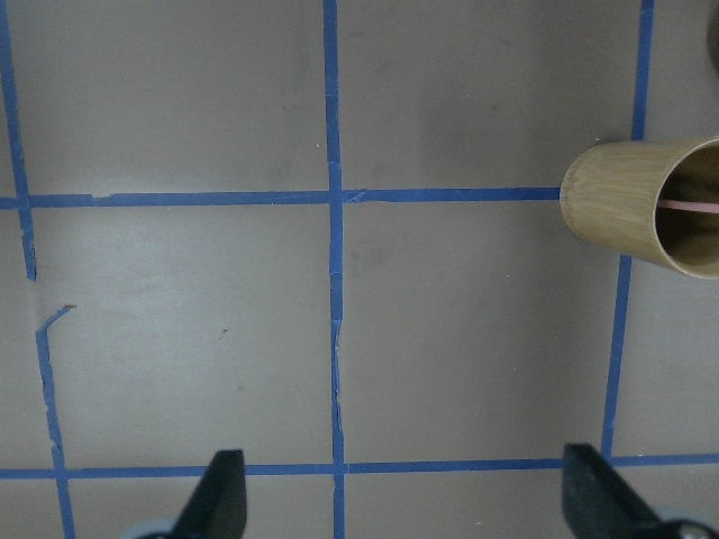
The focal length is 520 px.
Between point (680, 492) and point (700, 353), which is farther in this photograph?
point (680, 492)

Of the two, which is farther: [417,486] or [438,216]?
[417,486]

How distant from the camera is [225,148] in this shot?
1.330 feet

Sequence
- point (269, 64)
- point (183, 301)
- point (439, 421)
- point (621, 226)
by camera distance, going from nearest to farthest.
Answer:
point (621, 226) < point (269, 64) < point (183, 301) < point (439, 421)

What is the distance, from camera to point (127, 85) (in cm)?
39.4

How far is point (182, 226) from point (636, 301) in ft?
1.25

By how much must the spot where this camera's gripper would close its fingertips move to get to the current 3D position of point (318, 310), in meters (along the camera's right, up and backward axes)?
(-0.048, 0.024, -0.274)

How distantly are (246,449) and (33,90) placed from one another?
0.34 metres

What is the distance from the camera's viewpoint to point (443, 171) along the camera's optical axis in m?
0.41

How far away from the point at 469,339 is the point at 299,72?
255mm

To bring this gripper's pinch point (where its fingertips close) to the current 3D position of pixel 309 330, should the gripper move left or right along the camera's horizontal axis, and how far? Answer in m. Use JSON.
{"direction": "left", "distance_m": 0.056}

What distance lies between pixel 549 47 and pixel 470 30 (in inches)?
2.45

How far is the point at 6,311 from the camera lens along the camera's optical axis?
429 millimetres

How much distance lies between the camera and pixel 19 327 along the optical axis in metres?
0.43

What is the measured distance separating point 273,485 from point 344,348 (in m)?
0.14

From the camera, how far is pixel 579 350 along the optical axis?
0.45m

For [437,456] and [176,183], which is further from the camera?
[437,456]

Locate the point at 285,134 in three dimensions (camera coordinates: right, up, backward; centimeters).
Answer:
(-5.9, 10.5, -40.4)

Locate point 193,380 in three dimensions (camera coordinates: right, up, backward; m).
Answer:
(-0.143, -0.094, -0.445)

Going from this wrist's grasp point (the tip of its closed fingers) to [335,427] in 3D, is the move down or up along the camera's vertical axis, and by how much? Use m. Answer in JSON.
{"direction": "down", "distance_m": 0.080}

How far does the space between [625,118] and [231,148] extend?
0.31 m

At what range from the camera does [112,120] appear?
399 millimetres

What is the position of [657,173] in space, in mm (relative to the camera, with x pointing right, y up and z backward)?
(170, 55, -299)

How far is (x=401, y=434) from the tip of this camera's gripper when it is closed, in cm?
31.3

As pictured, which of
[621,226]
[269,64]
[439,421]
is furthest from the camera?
[439,421]

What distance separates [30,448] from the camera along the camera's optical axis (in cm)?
45.5

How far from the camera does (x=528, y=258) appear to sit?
42.9 cm
